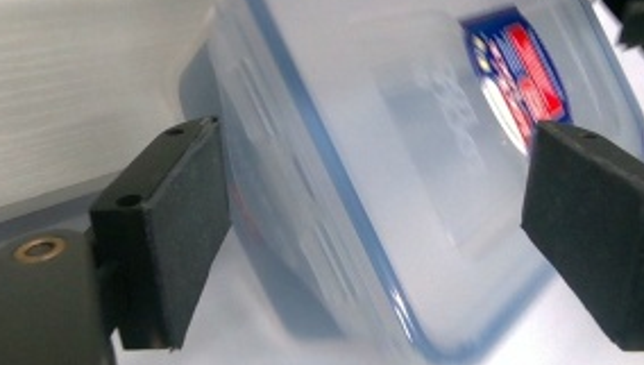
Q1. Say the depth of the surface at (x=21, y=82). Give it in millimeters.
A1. It's roughly 151 mm from the lens.

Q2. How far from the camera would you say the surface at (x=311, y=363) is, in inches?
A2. Maybe 6.7 in.

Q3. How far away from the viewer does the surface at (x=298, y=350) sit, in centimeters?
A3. Approximately 17.0 cm.

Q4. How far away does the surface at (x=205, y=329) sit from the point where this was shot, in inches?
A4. The camera is 6.2 in from the surface at (x=205, y=329).

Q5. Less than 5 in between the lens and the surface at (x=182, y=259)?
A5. Yes

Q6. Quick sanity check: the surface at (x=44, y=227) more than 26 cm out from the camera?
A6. No

